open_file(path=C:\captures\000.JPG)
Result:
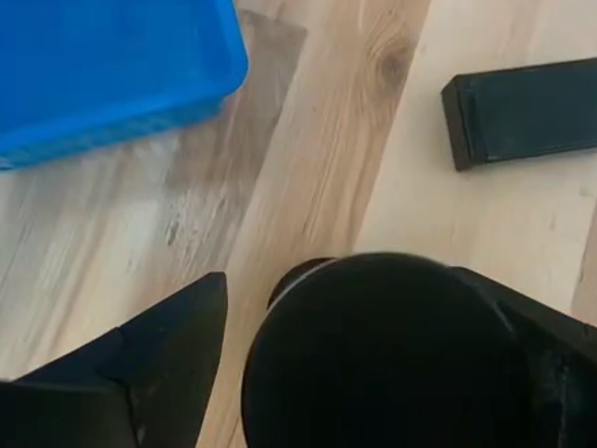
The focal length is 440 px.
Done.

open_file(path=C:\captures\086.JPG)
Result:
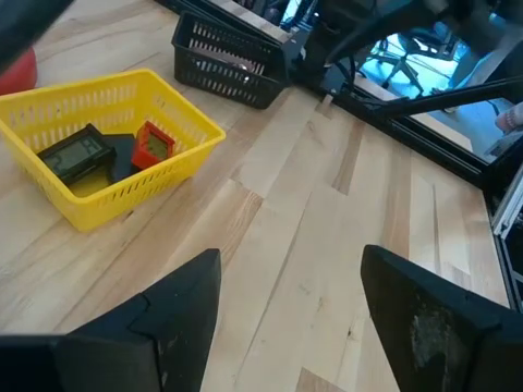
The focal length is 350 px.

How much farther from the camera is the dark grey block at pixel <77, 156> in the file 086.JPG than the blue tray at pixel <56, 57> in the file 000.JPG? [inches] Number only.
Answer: 4.4
